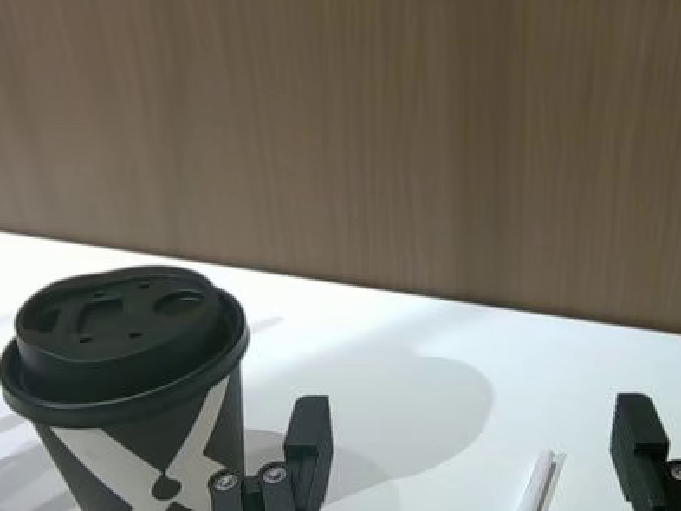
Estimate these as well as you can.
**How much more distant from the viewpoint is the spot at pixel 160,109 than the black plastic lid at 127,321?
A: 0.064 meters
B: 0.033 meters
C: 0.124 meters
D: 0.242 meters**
D: 0.242 meters

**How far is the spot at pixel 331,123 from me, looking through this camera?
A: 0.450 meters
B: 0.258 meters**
A: 0.450 meters

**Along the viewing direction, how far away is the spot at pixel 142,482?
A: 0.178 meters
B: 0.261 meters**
B: 0.261 meters

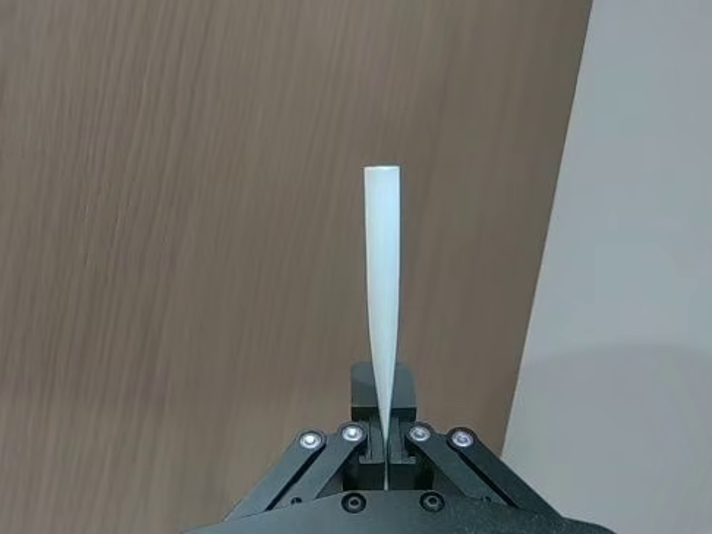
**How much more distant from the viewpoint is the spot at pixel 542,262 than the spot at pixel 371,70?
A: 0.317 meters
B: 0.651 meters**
A: 0.317 meters

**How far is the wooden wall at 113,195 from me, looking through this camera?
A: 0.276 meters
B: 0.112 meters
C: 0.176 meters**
A: 0.276 meters

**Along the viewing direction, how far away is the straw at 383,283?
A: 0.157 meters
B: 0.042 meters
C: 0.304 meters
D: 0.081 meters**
A: 0.157 meters

